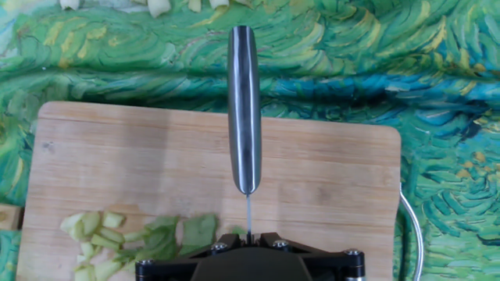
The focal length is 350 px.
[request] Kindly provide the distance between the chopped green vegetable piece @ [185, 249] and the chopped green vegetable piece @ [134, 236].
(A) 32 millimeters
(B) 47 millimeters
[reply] (B) 47 millimeters
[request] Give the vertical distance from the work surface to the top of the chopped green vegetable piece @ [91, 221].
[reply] 17 millimeters
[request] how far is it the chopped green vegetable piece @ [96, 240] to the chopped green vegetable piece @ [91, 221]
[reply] 17 millimeters
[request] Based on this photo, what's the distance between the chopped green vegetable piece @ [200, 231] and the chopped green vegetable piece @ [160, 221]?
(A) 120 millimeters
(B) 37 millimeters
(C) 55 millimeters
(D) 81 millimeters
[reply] (B) 37 millimeters
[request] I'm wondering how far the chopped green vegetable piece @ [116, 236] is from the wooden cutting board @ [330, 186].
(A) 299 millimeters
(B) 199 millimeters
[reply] (B) 199 millimeters
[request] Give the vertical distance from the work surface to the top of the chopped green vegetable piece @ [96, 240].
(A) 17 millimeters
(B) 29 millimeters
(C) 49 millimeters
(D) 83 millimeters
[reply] (A) 17 millimeters
